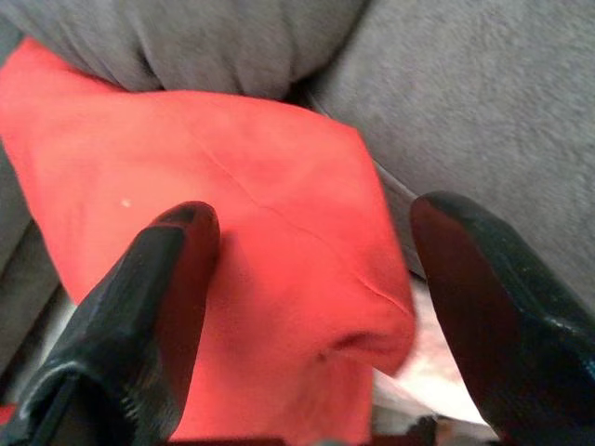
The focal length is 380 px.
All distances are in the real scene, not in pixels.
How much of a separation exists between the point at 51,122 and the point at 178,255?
13.6 centimetres

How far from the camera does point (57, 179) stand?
0.515 ft

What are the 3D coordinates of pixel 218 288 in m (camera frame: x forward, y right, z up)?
(0.096, -0.019, -0.018)

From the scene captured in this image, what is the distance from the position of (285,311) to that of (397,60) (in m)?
0.123

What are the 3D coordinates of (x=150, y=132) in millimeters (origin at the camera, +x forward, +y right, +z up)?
(150, -56, 34)

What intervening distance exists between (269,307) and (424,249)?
0.137ft

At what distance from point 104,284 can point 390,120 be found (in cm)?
13.0

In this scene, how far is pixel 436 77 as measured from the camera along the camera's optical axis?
0.149 meters

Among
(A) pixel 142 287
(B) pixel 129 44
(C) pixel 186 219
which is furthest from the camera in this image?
(B) pixel 129 44

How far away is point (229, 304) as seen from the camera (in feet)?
0.313

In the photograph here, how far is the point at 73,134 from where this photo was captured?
6.20 inches

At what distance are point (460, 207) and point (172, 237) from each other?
6.1cm

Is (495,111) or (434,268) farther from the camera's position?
(495,111)

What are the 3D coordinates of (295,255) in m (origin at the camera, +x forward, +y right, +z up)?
(0.099, 0.001, -0.010)

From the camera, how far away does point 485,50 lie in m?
0.138

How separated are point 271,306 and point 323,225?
28mm

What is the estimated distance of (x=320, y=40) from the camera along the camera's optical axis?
0.540ft

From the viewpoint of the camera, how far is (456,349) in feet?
0.271

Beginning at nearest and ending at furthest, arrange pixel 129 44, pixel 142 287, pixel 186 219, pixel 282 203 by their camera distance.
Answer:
pixel 142 287, pixel 186 219, pixel 282 203, pixel 129 44

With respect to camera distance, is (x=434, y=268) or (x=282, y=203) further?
(x=282, y=203)

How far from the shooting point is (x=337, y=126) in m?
0.161

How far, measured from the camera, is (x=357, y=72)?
17.3 cm
